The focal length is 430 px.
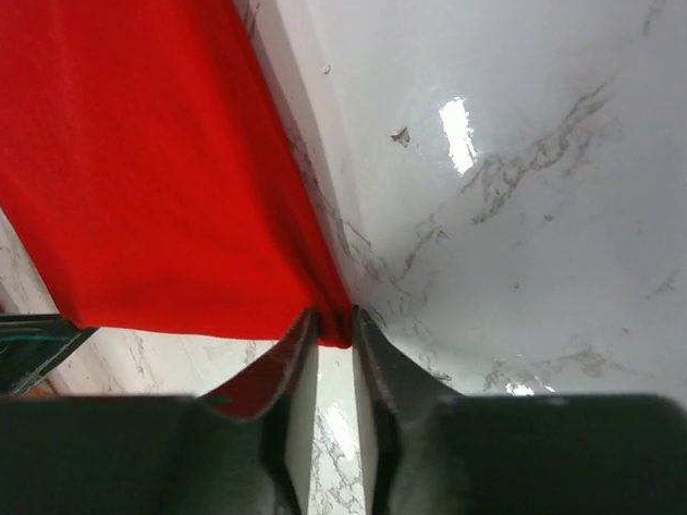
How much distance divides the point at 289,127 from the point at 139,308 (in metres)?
0.144

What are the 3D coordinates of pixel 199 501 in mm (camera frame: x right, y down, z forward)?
(-12, 21, 35)

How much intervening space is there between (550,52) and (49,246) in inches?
10.88

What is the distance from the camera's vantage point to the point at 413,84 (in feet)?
0.344

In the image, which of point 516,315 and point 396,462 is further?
point 516,315

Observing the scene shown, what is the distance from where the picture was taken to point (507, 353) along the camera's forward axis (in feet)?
0.408

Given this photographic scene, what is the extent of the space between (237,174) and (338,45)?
0.051 metres

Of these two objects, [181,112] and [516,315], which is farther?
[181,112]

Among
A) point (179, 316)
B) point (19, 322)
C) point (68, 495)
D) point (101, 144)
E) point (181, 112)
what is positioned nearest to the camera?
point (68, 495)

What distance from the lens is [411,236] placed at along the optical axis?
0.125 metres

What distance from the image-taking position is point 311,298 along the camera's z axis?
150mm

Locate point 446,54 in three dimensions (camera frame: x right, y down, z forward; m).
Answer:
(0.024, -0.047, 0.098)

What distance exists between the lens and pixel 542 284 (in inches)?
4.30

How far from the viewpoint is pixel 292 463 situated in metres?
0.066

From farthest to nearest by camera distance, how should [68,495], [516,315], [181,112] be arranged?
[181,112] → [516,315] → [68,495]

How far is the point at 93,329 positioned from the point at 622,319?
12.24 inches

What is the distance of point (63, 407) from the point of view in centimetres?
3.3

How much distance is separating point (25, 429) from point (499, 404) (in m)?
0.037

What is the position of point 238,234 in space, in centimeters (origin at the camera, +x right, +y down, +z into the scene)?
(-3.8, -0.8, 15.3)

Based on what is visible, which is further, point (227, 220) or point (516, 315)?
point (227, 220)

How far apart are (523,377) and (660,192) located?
0.207 ft

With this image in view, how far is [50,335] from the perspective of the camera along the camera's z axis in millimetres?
261

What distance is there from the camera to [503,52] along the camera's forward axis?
0.299 feet
